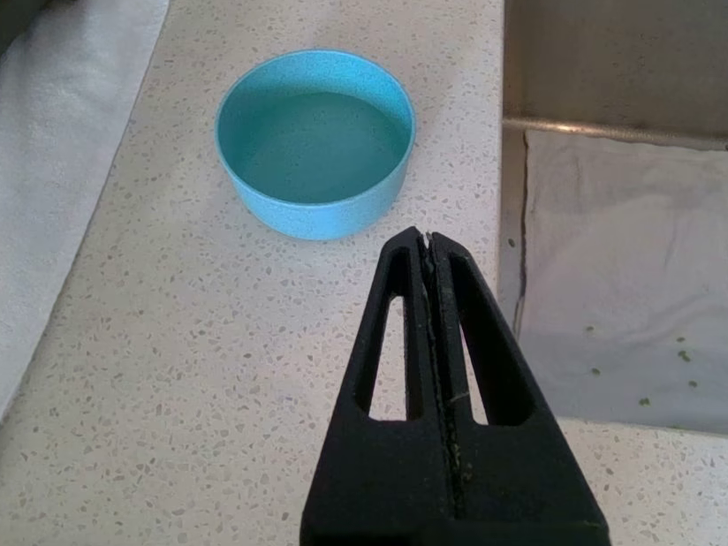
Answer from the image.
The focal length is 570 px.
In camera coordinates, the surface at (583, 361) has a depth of 0.370 meters.
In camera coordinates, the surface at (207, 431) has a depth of 0.305 meters.
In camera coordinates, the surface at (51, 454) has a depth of 0.301 meters.
